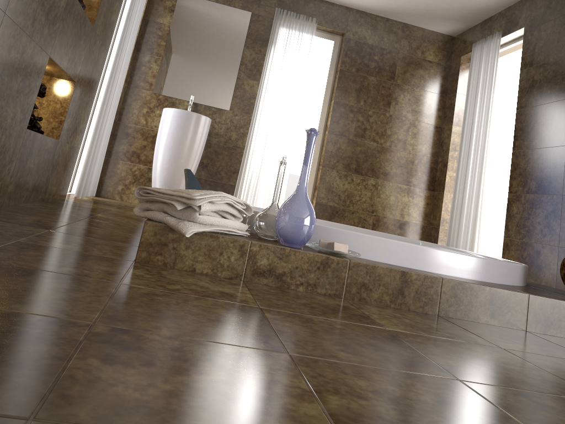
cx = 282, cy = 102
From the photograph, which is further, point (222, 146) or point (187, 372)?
point (222, 146)

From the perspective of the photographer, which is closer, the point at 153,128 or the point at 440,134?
the point at 153,128

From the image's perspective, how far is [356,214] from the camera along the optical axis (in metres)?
4.88

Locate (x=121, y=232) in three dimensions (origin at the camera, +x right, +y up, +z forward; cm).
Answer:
(-70, -56, 206)

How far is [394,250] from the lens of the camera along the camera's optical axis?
5.69ft

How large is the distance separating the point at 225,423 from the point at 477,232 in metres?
4.12

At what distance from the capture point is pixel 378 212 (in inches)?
194

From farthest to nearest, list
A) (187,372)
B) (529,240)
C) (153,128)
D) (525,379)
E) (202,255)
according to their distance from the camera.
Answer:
(153,128)
(529,240)
(202,255)
(525,379)
(187,372)

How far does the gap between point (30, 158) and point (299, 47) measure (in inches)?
124

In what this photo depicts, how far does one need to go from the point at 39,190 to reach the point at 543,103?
3.63m

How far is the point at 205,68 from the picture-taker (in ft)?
15.8

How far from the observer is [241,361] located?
29.4 inches

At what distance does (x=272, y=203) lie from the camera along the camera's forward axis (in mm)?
1752

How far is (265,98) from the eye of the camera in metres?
4.89

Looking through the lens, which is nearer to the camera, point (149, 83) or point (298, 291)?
point (298, 291)

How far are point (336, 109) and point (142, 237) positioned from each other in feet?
12.2

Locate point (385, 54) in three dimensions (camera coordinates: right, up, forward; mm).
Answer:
(1134, 527, 5255)

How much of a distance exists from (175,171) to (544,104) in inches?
122

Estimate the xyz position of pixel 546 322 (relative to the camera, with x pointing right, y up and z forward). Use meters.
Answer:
(0.92, -0.77, 1.66)

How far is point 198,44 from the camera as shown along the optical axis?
485 centimetres

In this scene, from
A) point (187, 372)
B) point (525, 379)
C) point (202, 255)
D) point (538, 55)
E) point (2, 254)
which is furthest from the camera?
point (538, 55)

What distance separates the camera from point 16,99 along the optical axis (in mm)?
2001

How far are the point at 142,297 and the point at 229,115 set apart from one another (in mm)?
3791
